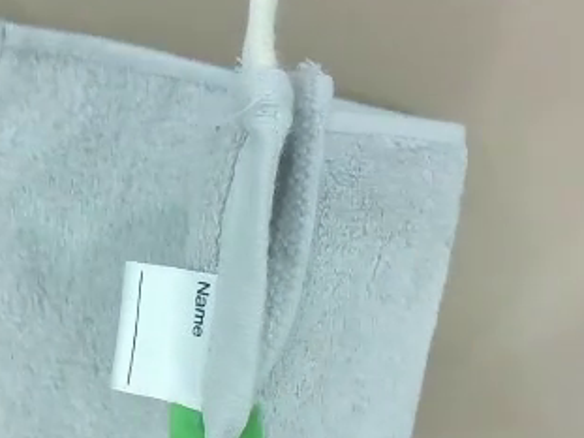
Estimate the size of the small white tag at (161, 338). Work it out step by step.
True span ≈ 2.8 cm
Edges: (154, 398), (171, 267)
Span in pixels = √((171 − 154)² + (398 − 267)²) = 132 px
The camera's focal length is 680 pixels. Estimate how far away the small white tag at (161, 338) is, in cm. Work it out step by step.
Depth = focal length × true span / span in pixels = 680 × 2.8 / 132 = 14.4 cm
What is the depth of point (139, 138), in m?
0.234
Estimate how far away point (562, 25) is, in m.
0.243
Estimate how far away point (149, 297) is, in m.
0.143
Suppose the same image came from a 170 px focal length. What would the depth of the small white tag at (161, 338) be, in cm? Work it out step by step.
Depth = focal length × true span / span in pixels = 170 × 2.8 / 132 = 3.6 cm
